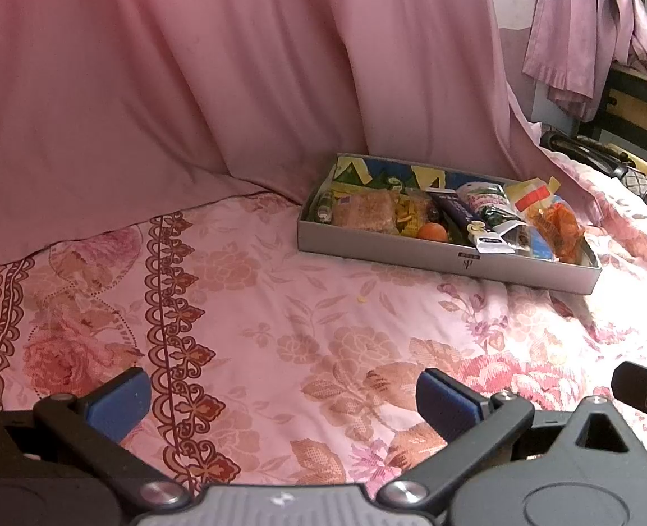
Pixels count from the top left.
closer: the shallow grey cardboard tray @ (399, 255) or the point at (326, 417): point at (326, 417)
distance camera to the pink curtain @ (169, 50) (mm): 457
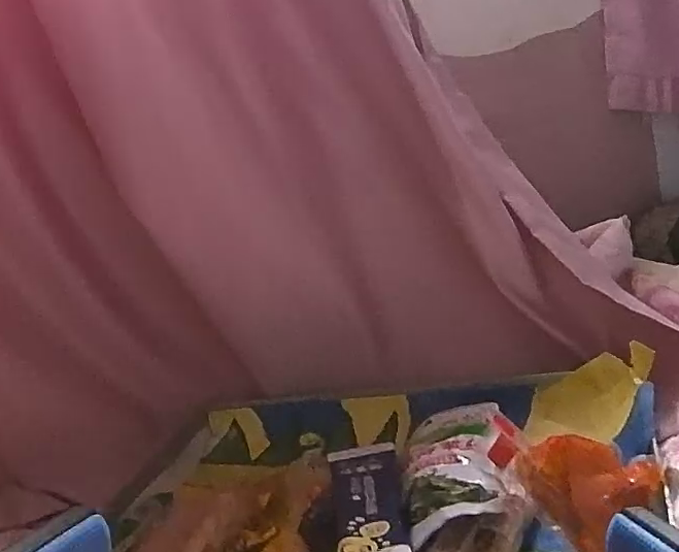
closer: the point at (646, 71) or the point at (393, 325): point at (393, 325)
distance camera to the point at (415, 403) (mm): 585
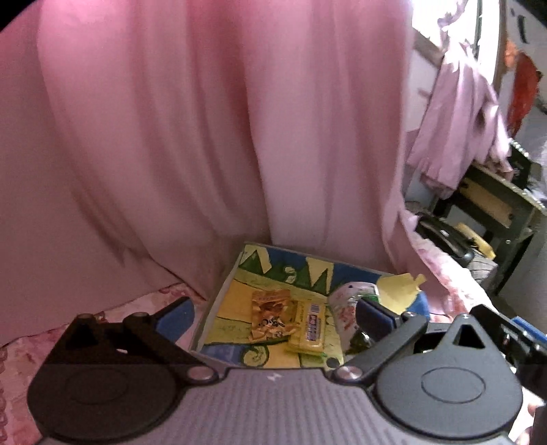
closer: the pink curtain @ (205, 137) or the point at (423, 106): pink curtain @ (205, 137)
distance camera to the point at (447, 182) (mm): 604
